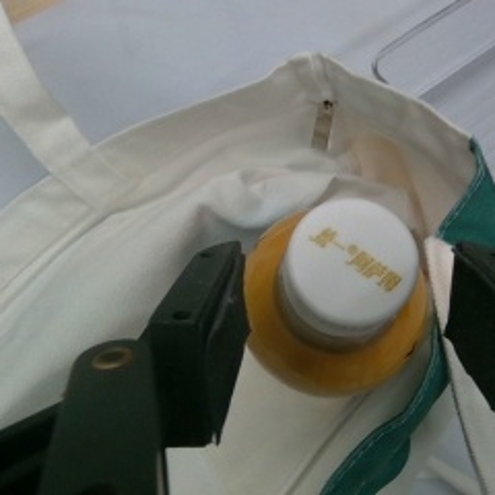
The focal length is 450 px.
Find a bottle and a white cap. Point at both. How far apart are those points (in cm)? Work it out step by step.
Bottle: at (337, 298), depth ≈ 9.6 cm
White cap: at (349, 267), depth ≈ 9.8 cm
Difference in the image plane ≈ 0.7 cm
Depth difference = 9.8 - 9.6 = 0.2 cm
Distance = sqrt(difference in the image plane^2 + depth difference^2) = sqrt(0.7^2 + 0.2^2) = 0.7 cm
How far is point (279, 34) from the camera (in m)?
0.315
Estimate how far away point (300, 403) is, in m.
0.241
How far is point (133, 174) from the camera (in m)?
0.221
